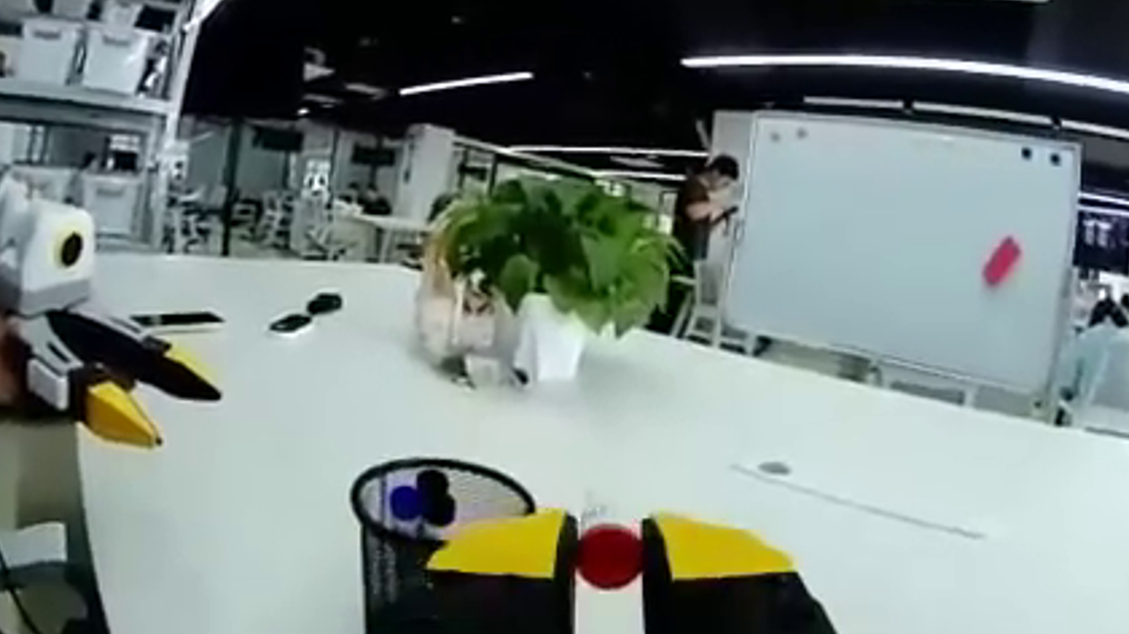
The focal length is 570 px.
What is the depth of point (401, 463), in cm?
28.3
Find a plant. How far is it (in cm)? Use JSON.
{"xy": [573, 243], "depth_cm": 76.5}
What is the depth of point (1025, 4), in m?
2.29
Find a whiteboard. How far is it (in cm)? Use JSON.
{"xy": [872, 224], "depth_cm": 129.1}
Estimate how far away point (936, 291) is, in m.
1.18
